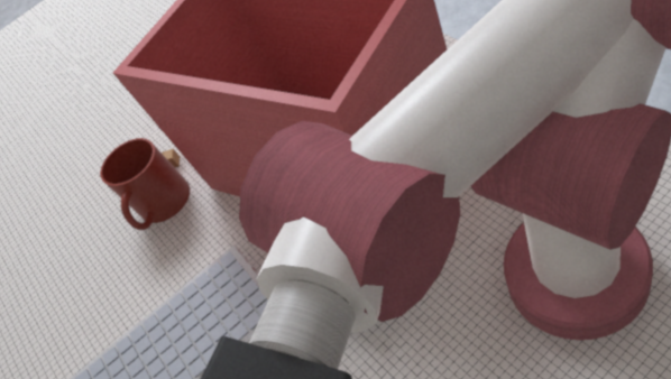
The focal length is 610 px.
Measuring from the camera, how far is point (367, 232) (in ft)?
1.19

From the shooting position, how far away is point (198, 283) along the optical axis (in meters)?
0.75

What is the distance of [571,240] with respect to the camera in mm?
478

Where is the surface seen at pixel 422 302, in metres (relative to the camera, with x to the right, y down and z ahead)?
(0.093, 0.121, 0.647)

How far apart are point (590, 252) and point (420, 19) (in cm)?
29.7

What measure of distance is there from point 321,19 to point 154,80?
214 mm

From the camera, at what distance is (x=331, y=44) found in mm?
782

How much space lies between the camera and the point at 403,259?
1.292 ft

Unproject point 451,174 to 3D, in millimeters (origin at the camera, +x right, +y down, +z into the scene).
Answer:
(76, -10, 397)

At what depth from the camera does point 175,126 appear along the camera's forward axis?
74.1 cm

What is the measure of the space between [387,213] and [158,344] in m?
0.45

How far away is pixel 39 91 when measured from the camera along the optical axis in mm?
1177

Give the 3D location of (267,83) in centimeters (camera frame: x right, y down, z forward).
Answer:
(-9.6, -15.2, 89.7)

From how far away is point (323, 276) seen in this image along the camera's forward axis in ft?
1.20

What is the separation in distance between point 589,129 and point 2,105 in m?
1.12

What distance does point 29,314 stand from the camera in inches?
33.08

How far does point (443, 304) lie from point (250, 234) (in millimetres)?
277

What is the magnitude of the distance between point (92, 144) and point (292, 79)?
1.189 ft
